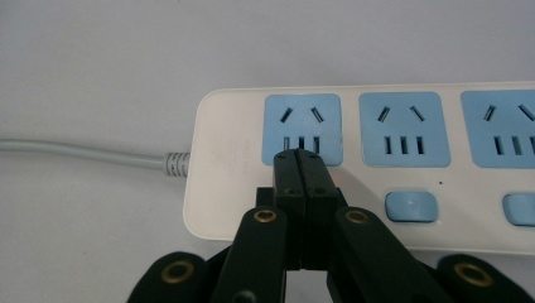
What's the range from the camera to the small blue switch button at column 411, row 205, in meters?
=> Its depth is about 0.102 m.
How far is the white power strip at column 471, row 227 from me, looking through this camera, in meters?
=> Estimated at 0.098 m.
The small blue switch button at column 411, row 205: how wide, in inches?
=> I'd say 0.4 in.
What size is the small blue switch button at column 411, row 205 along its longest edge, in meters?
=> It measures roughly 0.018 m.
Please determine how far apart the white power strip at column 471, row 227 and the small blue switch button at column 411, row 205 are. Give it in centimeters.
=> They're about 2.2 cm apart.
